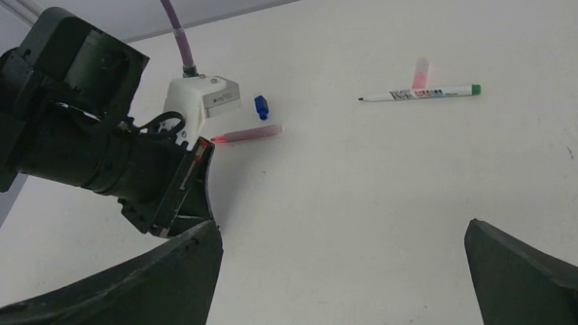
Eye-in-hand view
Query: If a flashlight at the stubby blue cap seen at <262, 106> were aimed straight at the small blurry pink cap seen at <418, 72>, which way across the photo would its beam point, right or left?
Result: right
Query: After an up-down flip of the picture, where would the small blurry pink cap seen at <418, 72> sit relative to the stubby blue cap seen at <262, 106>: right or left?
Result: right
